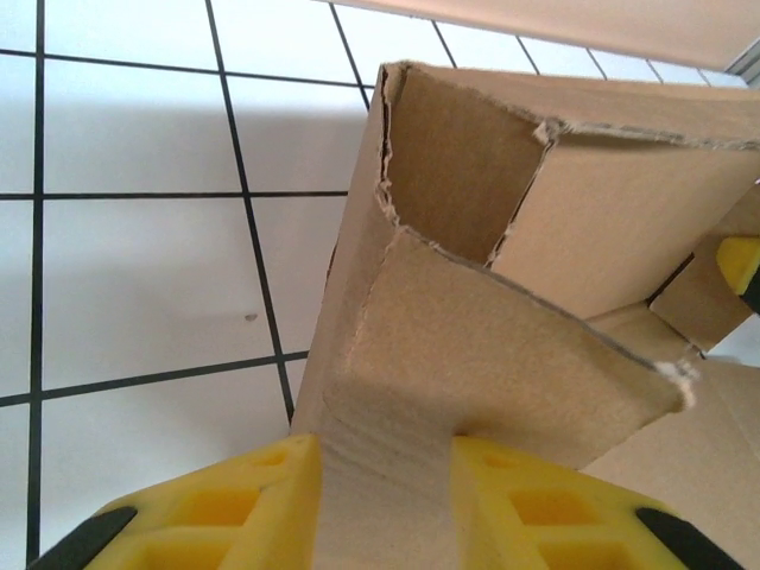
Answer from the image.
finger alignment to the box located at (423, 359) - right by 0.6 cm, up by 2.6 cm
